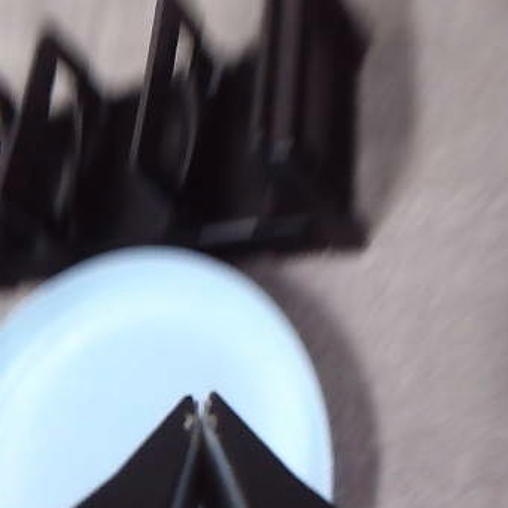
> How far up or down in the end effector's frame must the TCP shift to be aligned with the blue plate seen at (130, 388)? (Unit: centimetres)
8.3 cm down.
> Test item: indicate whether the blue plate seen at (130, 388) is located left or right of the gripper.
Left.
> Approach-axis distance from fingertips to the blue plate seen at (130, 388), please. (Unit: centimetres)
15.2 cm.
